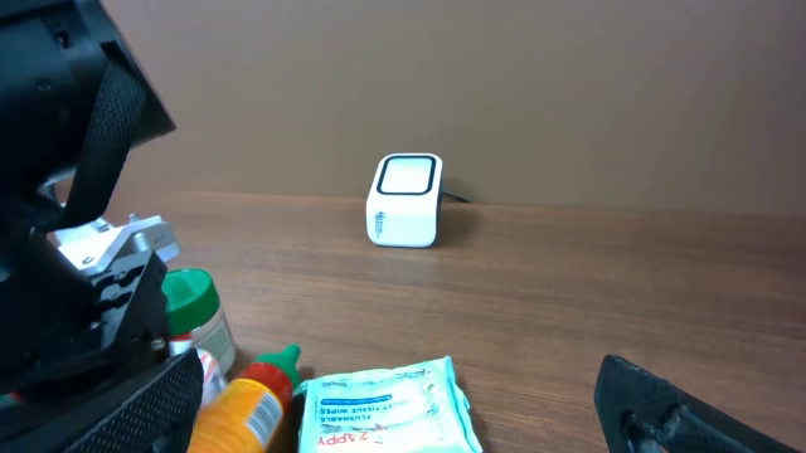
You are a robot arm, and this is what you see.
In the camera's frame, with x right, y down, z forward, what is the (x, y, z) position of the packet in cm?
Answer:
(-1.6, 12.4, 27.4)
